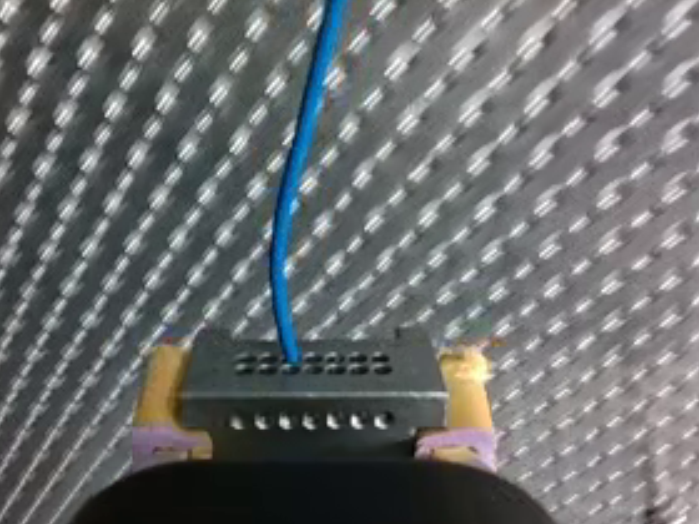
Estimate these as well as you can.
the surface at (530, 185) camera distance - 25.9 centimeters
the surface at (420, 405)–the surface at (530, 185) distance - 16.1 centimeters
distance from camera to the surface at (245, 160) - 26.5 centimeters
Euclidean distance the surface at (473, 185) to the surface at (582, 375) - 10.5 centimeters
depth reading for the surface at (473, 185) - 26.2 centimeters
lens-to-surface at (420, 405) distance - 11.4 centimeters
